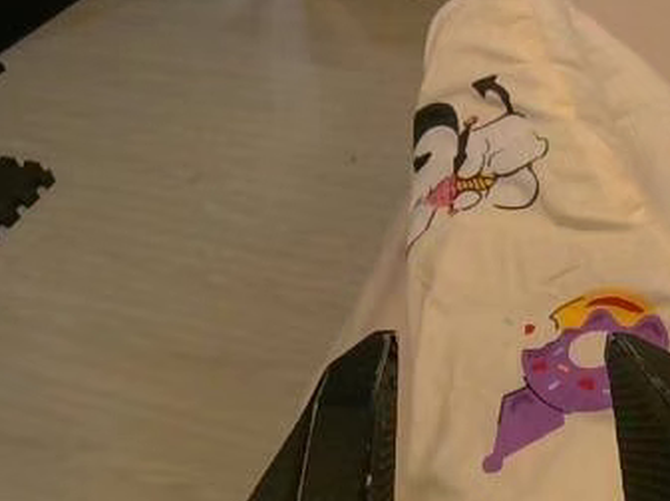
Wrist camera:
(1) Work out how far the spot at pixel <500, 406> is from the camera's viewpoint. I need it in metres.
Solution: 0.449 m
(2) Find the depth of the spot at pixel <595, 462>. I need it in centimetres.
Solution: 39.8 cm
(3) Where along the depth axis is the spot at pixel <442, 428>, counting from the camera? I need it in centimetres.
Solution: 46.3 cm
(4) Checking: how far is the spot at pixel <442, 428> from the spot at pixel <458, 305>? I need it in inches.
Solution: 3.3 in
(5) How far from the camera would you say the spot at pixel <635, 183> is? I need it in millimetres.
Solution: 513 mm
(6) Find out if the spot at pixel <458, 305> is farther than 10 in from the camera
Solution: yes
